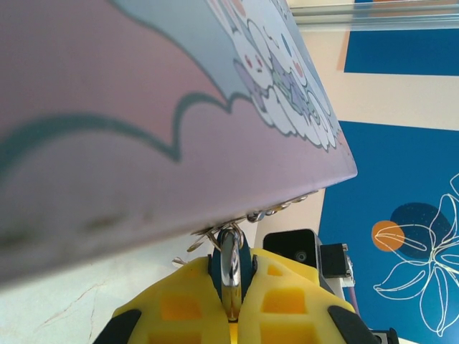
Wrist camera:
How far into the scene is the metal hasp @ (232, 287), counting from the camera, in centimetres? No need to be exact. The metal hasp @ (232, 287) sits about 7 cm away.
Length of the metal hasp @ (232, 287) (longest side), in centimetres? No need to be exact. It's about 2 cm long.
